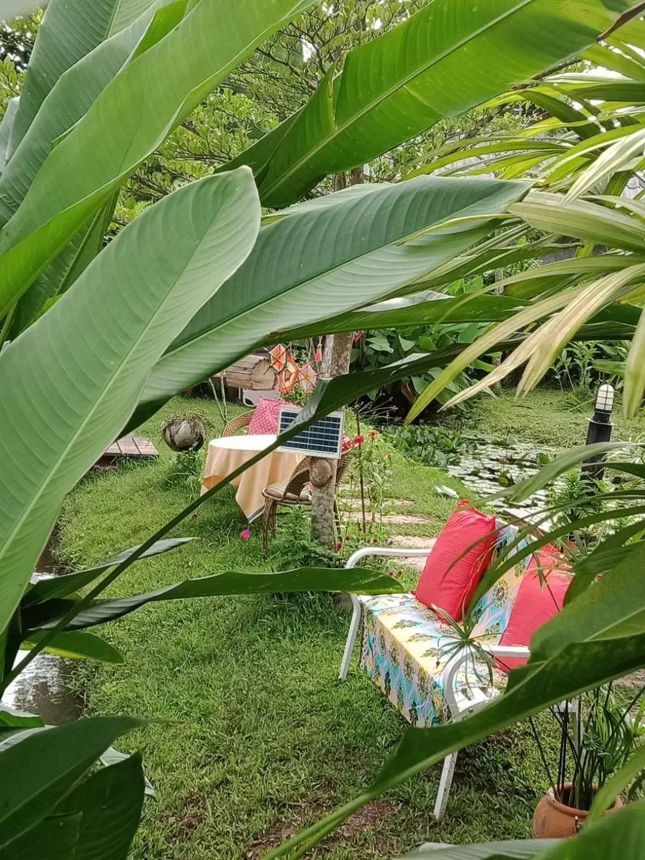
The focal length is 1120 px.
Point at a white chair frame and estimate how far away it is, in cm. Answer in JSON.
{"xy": [449, 670], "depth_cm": 355.7}
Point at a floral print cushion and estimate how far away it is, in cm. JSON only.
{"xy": [432, 644], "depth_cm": 394.8}
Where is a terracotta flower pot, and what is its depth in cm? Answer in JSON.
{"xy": [560, 817], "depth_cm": 315.3}
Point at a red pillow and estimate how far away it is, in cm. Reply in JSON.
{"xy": [535, 601], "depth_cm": 382.6}
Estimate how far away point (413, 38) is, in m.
1.926
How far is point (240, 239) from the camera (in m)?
1.710
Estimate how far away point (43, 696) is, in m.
4.415
